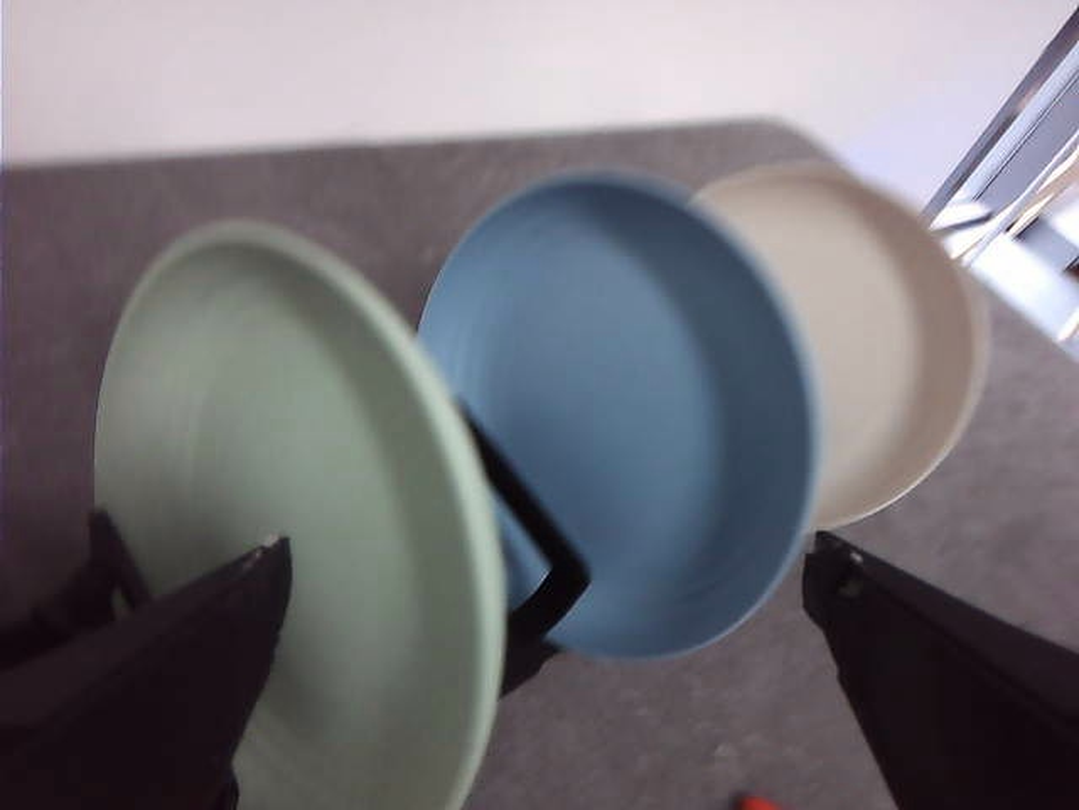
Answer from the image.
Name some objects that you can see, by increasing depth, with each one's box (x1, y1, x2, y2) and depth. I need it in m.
green plate: [94, 223, 506, 810], 0.241 m
blue plate: [420, 176, 816, 656], 0.320 m
beige plate: [696, 164, 988, 528], 0.408 m

